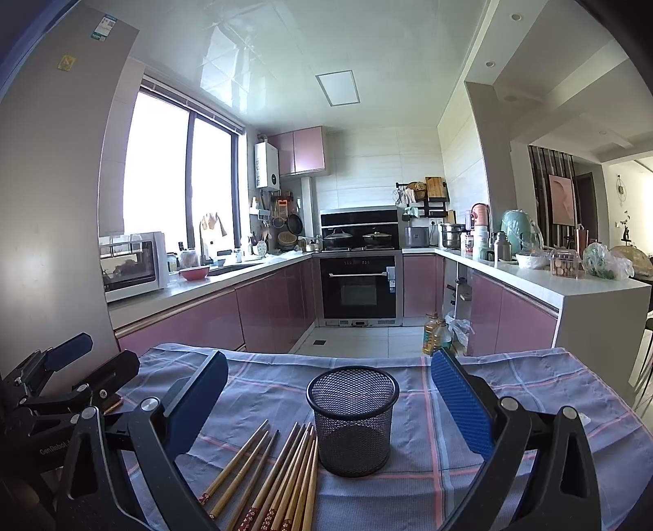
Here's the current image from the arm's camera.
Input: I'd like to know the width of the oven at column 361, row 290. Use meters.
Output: 0.822 m.
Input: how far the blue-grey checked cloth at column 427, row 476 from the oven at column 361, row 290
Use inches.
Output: 92.3 in.
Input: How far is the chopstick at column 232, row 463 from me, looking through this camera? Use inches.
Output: 8.5 in.
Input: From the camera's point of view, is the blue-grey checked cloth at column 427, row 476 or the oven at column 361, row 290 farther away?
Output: The oven.
